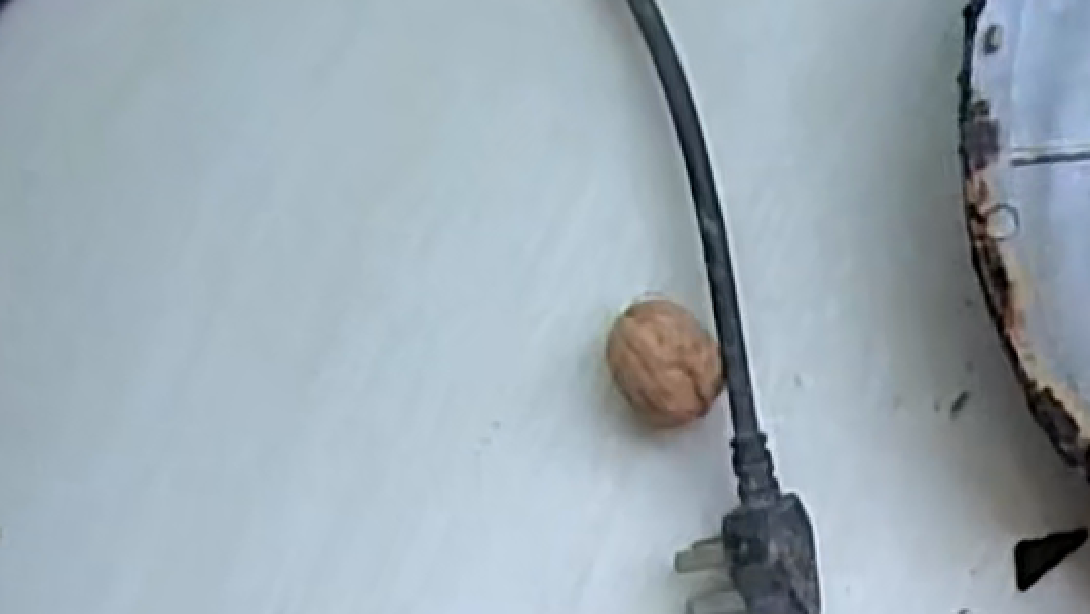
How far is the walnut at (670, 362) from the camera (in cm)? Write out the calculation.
Opposite edges: (660, 296), (660, 428)
Physical size ≈ 3.6 cm
Size in pixels = 428 - 296 = 132 px
Focal length ≈ 1400 px
Distance from the camera = focal length * physical size / size in pixels = 1400 * 3.6 / 132 = 38.2 cm
